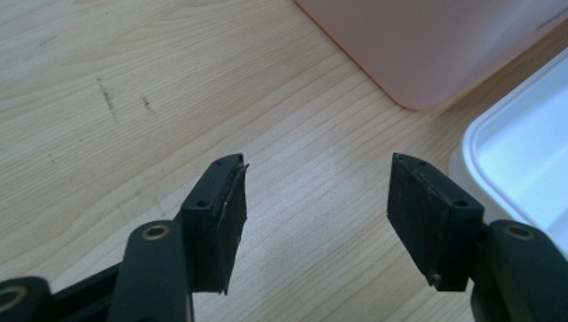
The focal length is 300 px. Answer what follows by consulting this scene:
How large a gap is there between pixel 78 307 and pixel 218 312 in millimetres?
96

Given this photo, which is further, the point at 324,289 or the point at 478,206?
the point at 324,289

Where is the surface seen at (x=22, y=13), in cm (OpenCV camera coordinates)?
(-19.8, -11.2, 22.9)

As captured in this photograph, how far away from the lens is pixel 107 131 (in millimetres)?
188

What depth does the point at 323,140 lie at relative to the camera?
0.180 meters

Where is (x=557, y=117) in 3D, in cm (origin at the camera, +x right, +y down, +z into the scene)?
(16.9, -2.7, 18.2)

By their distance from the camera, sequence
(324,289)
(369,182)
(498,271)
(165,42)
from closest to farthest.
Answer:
1. (498,271)
2. (324,289)
3. (369,182)
4. (165,42)

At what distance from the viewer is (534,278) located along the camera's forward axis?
5.3 centimetres

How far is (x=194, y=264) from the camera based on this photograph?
7.4 centimetres

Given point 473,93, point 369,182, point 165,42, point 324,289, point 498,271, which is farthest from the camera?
point 165,42

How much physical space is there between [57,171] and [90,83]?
6.3 centimetres

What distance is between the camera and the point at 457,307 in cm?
14.4

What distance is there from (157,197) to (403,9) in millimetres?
163

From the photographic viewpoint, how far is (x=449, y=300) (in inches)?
5.71

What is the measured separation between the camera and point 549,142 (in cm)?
17.6

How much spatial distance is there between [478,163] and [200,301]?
0.151 metres

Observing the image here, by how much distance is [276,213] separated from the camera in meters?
0.165

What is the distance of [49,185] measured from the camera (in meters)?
0.175

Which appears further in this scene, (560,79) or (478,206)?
(560,79)

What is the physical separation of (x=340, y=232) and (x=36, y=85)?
22.0cm

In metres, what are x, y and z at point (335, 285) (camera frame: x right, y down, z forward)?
(0.026, 0.062, 0.150)

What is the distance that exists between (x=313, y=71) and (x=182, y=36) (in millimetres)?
99

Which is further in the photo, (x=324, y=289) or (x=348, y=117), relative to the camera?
(x=348, y=117)
